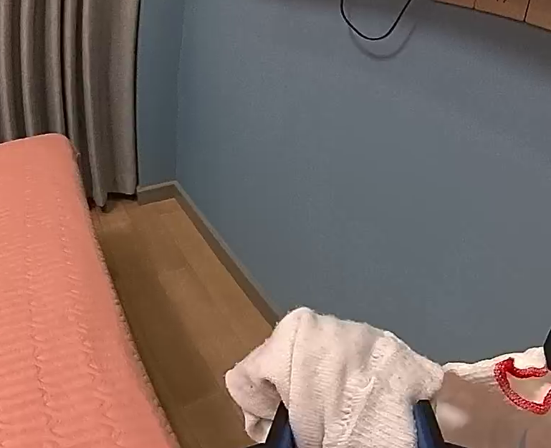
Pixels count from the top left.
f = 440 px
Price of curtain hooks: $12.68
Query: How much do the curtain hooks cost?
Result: $12.68
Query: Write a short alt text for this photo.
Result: A gripper holds a white knitted item in a room with a wooden floor and a bed-like surface.
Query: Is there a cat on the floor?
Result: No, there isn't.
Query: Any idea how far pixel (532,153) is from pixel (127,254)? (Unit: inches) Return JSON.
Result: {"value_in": 53.6}
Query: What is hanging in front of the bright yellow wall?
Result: The wall is blue-grey rather than yellow, and a dark cable hangs in front of it near the top.
